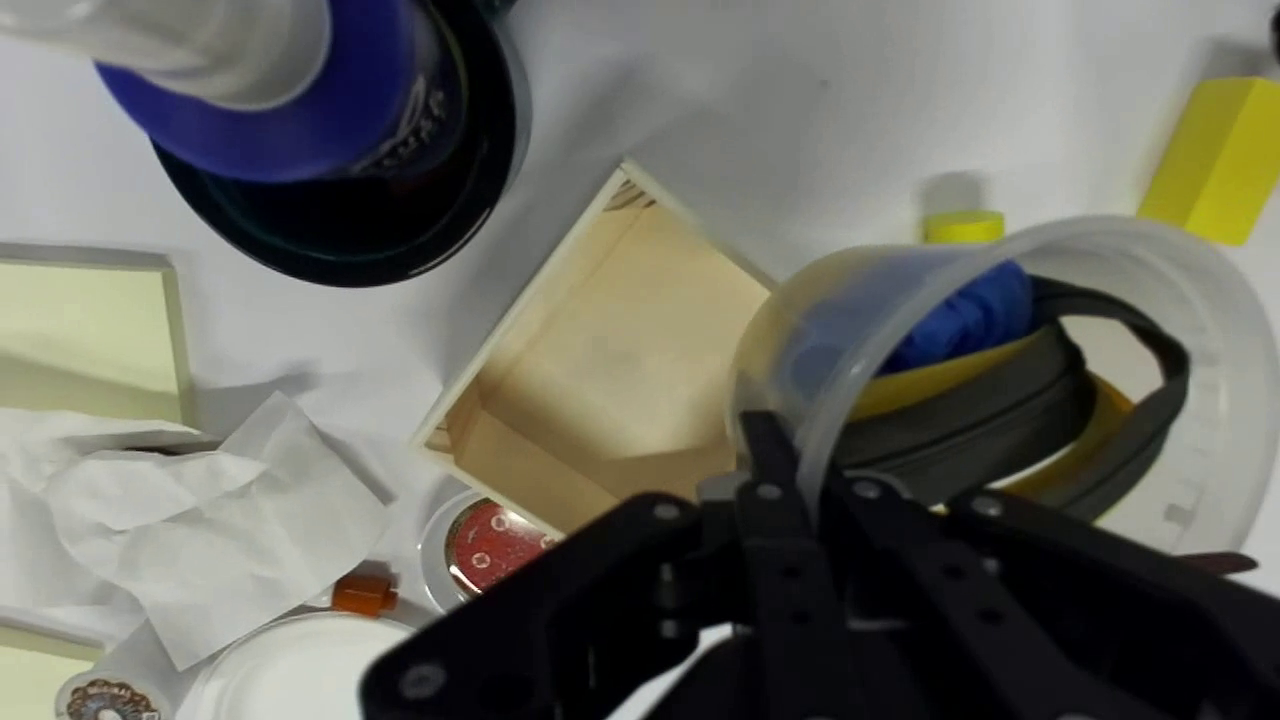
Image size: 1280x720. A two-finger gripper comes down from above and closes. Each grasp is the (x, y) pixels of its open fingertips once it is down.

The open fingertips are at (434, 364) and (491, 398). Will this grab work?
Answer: Yes

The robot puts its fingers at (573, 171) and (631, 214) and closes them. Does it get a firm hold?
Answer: No

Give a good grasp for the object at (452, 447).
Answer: [[496, 273], [552, 314]]

